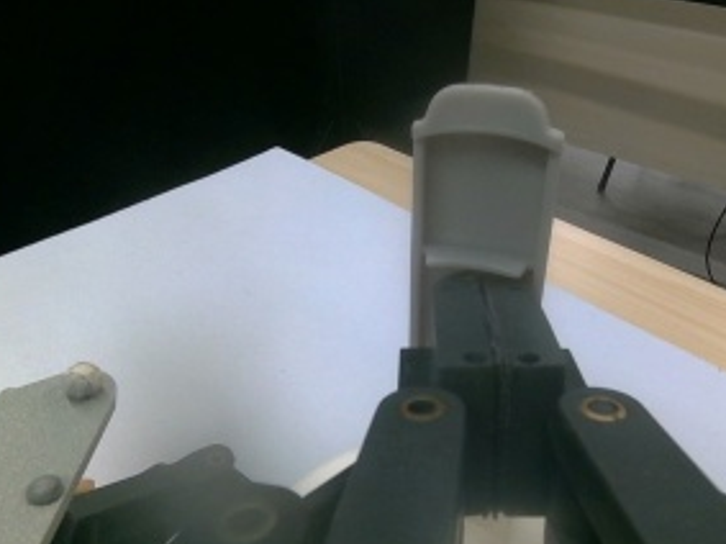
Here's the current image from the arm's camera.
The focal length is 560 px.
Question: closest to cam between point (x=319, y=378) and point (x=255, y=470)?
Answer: point (x=255, y=470)

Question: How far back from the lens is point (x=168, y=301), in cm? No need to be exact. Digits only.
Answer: 36

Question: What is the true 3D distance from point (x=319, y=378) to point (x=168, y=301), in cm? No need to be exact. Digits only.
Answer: 12

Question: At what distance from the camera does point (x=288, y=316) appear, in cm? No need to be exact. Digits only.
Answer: 34

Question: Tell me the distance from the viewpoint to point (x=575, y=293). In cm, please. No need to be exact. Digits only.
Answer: 37

